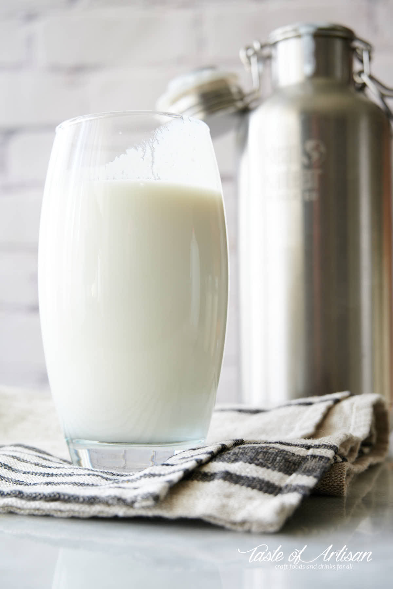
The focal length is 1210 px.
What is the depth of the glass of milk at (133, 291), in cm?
54.7
